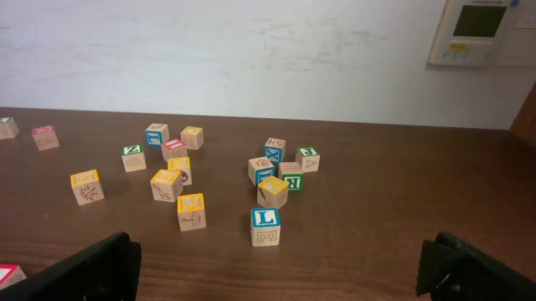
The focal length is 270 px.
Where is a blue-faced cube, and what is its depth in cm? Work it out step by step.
Pixel: (261, 170)
Edges: (249, 175), (270, 162)
Span in pixels = sqrt((270 - 249)^2 + (175 - 162)^2) = 25 px
Actual span: about 3.9 cm
Distance = focal length * actual span / span in pixels = 270 * 3.9 / 25 = 42.1 cm
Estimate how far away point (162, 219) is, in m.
0.346
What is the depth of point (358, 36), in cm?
55.5
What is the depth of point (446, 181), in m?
0.444
